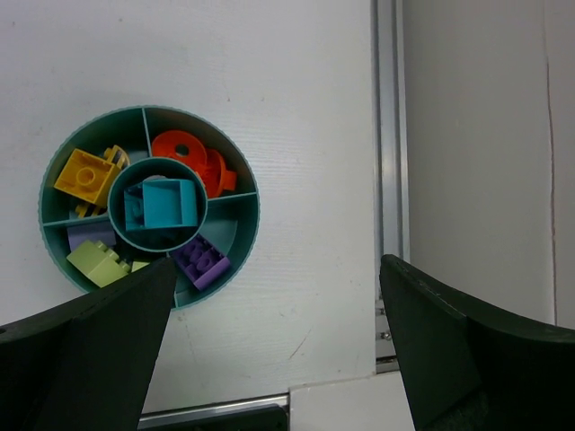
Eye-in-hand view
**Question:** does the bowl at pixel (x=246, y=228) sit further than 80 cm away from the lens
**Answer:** No.

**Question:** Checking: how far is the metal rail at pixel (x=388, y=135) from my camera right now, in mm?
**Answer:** It's about 450 mm away.

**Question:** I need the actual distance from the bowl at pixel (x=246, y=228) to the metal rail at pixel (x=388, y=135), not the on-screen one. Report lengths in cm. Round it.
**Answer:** It comes to 25 cm.

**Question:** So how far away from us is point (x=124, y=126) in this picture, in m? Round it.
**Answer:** That's 0.27 m.

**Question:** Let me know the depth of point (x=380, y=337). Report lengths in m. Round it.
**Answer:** The camera is 0.44 m from point (x=380, y=337).

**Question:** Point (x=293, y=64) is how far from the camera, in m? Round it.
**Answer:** I'd estimate 0.39 m.

